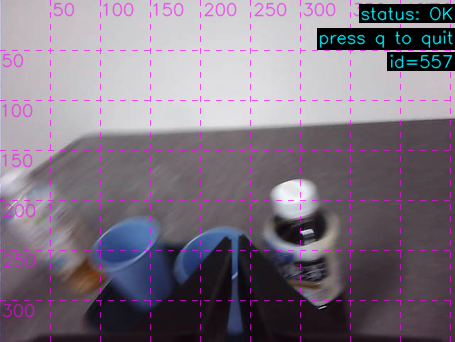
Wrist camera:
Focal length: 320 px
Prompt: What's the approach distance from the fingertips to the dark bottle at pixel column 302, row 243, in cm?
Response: 10.6 cm.

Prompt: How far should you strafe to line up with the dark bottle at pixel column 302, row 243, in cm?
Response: Right: 5.3 cm.

